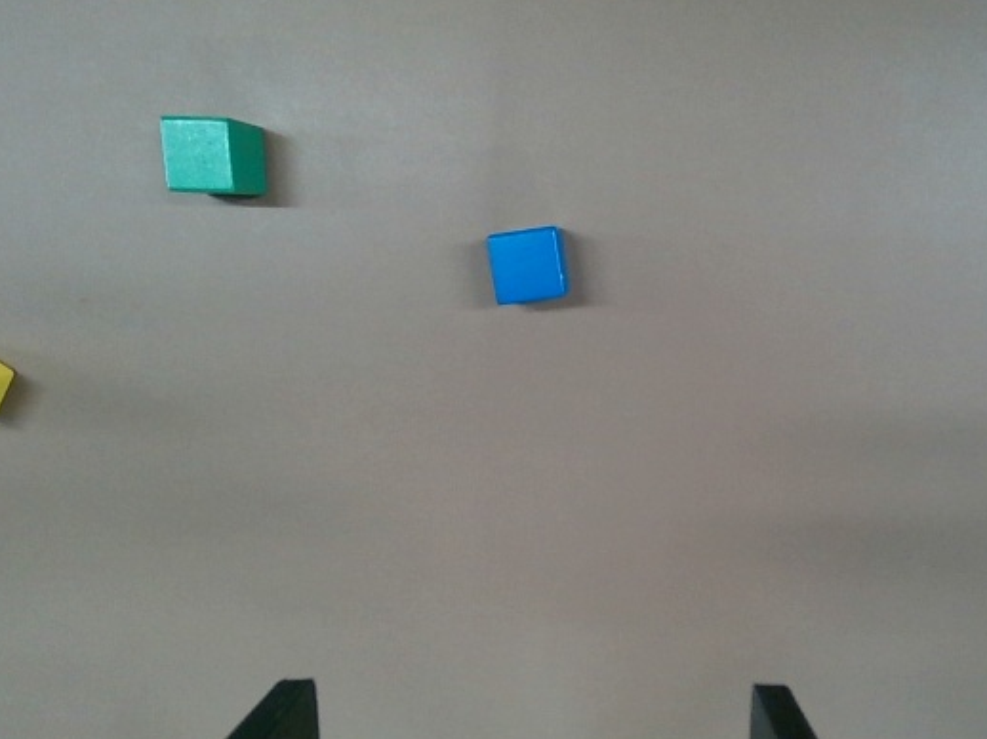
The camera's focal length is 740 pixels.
the blue cube at pixel (524, 258) est. width: 5cm
the green cube at pixel (212, 155) depth (from camera): 51cm
true distance the blue cube at pixel (524, 258) to the green cube at pixel (212, 155): 23cm
